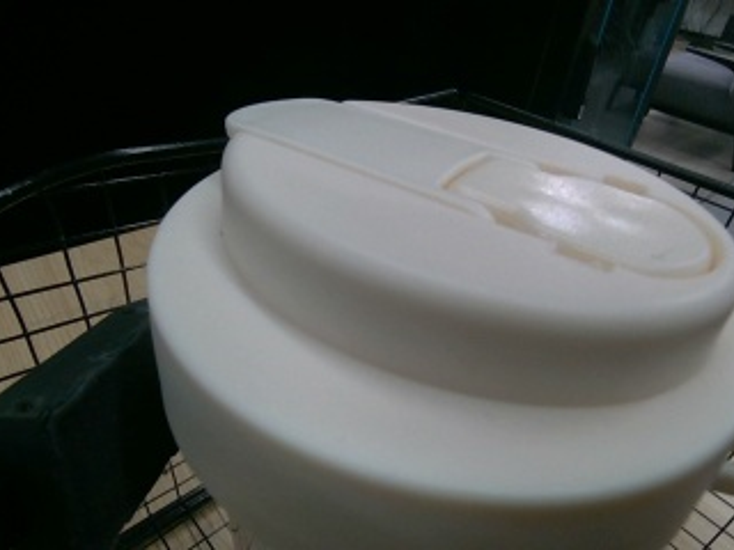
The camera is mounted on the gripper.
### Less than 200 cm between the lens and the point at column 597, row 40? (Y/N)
Y

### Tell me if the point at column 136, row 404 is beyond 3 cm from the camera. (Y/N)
Y

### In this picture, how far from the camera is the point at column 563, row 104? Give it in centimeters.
The point at column 563, row 104 sits about 117.5 cm away.

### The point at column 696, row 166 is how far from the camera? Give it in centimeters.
That's 242.6 cm.

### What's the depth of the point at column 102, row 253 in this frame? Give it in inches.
Estimated at 14.6 in.

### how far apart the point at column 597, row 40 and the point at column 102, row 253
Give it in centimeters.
I'd say 117.8 cm.

